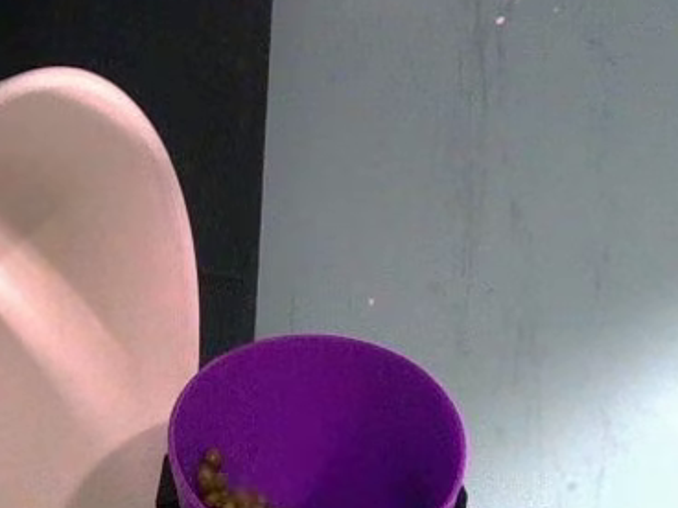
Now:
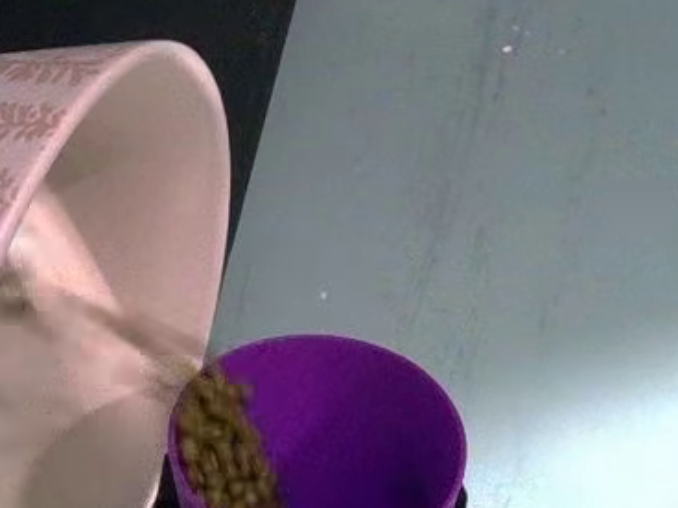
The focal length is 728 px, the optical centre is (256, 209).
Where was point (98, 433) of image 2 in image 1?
[104, 458]
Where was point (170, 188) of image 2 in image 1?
[124, 211]
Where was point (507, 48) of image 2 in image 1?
[500, 19]
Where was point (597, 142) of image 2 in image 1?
[613, 91]
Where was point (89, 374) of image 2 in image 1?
[88, 404]
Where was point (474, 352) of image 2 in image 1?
[534, 327]
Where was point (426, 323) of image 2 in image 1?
[479, 307]
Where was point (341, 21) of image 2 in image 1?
[332, 30]
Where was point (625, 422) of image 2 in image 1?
out of view
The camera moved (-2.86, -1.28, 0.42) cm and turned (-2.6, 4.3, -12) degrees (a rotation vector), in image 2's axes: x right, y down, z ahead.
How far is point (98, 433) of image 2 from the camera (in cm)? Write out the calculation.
Same point in image 1: (104, 458)
Lens distortion: small
With the camera's turn undone = (104, 458) rotated by (2.6, -4.3, 12) degrees = (3, 384)
Shift in x = 3 - 98 = -95 px
Pixels from centre = 3 - 256 = -253 px
Depth = (focal length * move right - pixels from centre * move ahead) / shift = (728 * (-2.86) - (-253) * 0.42) / (-95) = (-2082.08 - (-106.26)) / (-95) = -1975.82 / (-95) = 20.8 cm
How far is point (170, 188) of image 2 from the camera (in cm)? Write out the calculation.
Same point in image 1: (124, 211)
Lens distortion: small
With the camera's turn undone = (124, 211) rotated by (2.6, -4.3, 12) degrees = (73, 144)
Shift in x = 73 - 170 = -97 px
Pixels from centre = 73 - 256 = -183 px
Depth = (focal length * move right - pixels from centre * move ahead) / shift = (728 * (-2.86) - (-183) * 0.42) / (-97) = (-2082.08 - (-76.86)) / (-97) = -2005.22 / (-97) = 20.7 cm
